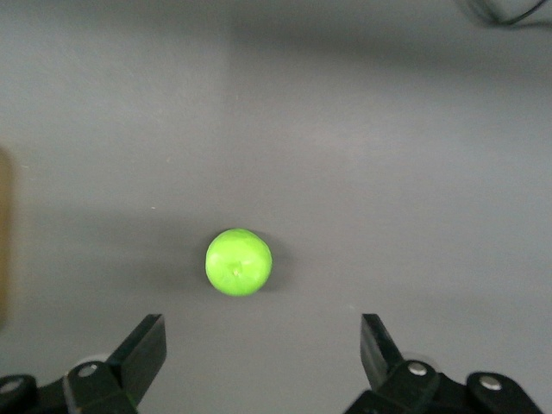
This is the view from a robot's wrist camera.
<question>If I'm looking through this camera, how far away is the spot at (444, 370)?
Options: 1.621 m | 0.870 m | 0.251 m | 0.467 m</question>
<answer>0.467 m</answer>
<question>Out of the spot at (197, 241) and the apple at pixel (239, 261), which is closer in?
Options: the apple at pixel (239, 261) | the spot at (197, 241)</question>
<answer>the apple at pixel (239, 261)</answer>
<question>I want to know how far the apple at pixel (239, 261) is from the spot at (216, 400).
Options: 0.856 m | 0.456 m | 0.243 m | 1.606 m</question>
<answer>0.243 m</answer>
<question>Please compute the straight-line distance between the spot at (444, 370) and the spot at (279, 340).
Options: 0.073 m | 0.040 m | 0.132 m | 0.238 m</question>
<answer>0.238 m</answer>
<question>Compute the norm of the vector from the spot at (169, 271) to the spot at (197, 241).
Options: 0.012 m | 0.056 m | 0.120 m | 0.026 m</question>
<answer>0.056 m</answer>
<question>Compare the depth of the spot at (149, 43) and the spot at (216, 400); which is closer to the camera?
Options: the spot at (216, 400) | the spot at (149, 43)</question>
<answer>the spot at (149, 43)</answer>
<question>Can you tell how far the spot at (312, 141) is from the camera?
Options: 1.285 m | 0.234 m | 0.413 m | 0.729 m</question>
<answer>0.413 m</answer>
